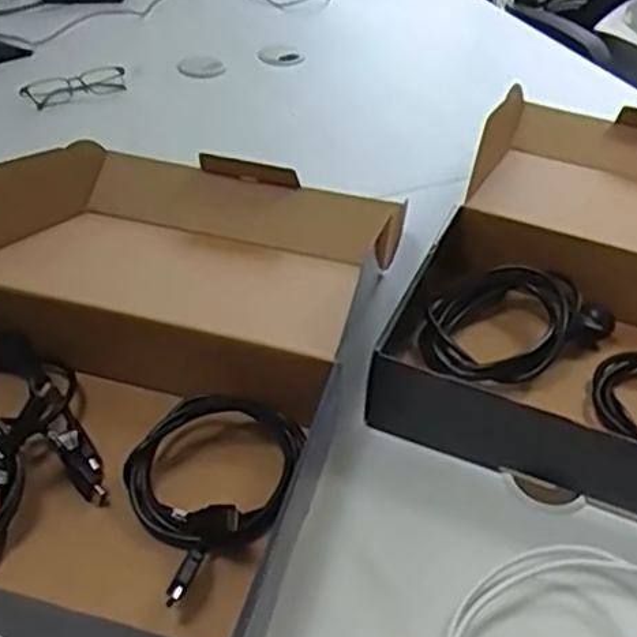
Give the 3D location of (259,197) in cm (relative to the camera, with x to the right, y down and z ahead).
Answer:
(-6.2, -12.9, 86.0)

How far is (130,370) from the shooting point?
666mm

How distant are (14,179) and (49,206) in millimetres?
56

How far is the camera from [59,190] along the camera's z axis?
797mm

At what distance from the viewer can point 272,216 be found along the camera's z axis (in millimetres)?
864

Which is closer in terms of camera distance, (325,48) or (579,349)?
(579,349)

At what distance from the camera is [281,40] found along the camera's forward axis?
117.6 cm

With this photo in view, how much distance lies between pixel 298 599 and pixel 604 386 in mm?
312

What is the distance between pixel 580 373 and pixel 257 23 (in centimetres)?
74.9

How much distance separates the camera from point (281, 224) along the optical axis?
864 mm

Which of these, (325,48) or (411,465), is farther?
(325,48)

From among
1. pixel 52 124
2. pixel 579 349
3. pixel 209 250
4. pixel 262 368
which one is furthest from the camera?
pixel 52 124

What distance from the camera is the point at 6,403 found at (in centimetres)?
67.0

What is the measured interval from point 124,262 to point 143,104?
0.379 m

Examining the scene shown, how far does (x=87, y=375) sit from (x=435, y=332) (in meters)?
0.308

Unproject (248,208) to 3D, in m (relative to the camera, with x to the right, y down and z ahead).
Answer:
(-0.074, -0.118, 0.862)

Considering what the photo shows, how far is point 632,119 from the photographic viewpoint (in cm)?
95.1

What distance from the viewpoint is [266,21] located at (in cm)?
121.8

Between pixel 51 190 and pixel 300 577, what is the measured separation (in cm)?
46.0

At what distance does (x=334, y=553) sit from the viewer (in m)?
0.570

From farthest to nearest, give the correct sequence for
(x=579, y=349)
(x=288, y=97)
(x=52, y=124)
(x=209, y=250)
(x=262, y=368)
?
1. (x=288, y=97)
2. (x=52, y=124)
3. (x=209, y=250)
4. (x=579, y=349)
5. (x=262, y=368)

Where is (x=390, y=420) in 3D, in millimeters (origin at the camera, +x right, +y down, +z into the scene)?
(57, 81, 636)
